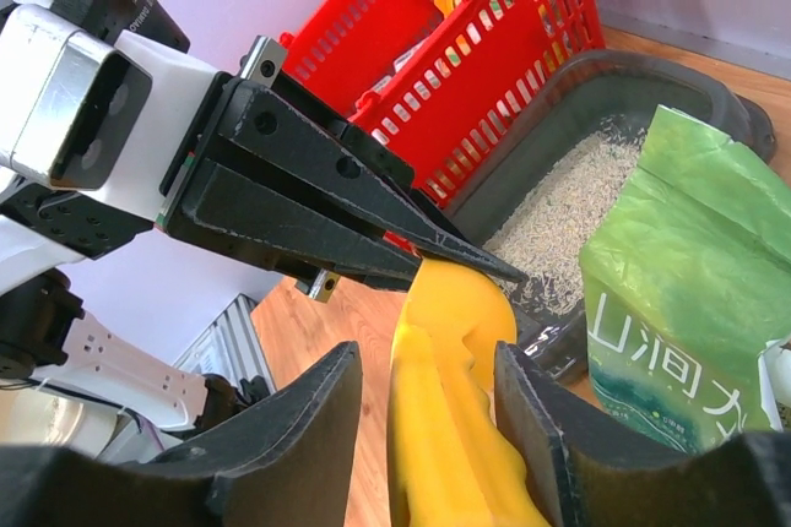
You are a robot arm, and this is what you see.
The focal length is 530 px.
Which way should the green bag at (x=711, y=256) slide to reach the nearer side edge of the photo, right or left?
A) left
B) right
B)

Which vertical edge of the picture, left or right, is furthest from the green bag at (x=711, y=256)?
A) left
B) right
A)

